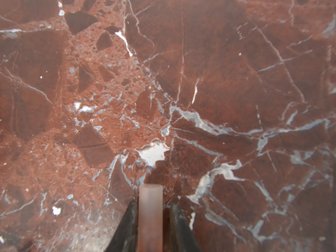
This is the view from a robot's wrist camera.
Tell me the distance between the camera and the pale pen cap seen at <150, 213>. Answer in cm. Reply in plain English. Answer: It's 8.8 cm away.
